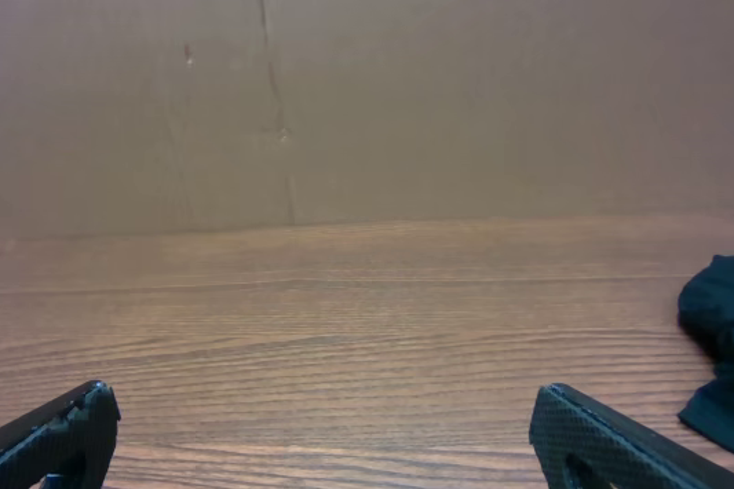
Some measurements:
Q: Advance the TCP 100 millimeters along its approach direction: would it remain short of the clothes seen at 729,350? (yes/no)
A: Yes.
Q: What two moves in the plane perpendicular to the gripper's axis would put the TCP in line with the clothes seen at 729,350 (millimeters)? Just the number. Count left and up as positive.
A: -288, -130
